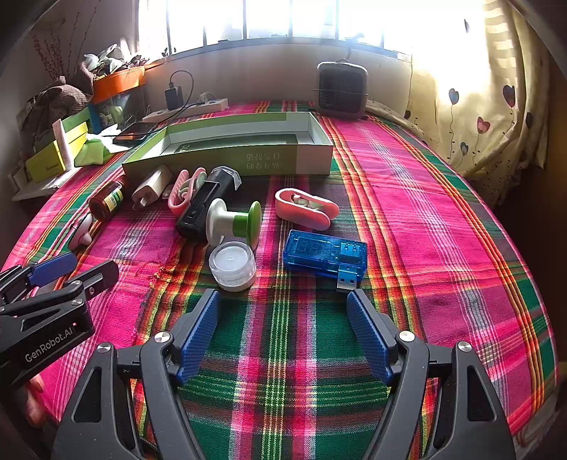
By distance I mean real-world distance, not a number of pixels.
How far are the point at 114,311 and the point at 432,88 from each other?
0.79m

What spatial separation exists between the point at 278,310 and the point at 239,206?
4.10 inches

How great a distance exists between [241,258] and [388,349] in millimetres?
92

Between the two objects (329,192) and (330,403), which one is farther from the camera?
(329,192)

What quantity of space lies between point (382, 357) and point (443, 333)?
0.07 m

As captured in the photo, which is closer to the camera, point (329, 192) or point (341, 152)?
point (329, 192)

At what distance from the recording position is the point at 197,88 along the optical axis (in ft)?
1.84

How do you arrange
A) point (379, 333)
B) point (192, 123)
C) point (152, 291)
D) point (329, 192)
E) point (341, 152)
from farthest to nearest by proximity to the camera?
1. point (192, 123)
2. point (341, 152)
3. point (329, 192)
4. point (152, 291)
5. point (379, 333)

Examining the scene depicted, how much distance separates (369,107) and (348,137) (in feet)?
0.91

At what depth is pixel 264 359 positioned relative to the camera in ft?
0.32

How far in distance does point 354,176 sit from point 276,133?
0.16 meters

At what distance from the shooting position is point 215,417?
0.244 feet

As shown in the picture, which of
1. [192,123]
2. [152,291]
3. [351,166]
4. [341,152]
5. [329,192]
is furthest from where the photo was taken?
[192,123]

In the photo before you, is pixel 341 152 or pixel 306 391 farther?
pixel 341 152

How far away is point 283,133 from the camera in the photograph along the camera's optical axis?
316 millimetres

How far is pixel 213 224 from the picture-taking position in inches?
5.35

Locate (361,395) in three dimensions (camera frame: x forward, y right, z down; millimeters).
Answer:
(81, 39, 78)

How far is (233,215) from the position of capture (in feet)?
0.46

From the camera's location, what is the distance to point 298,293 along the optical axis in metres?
0.13

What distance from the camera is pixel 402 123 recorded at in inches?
17.25

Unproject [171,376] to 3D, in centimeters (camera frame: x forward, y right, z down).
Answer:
(5.6, -3.7, 4.7)

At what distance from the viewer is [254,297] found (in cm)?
12.5

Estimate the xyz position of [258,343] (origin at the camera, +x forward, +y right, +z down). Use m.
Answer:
(0.105, -0.012, 0.056)
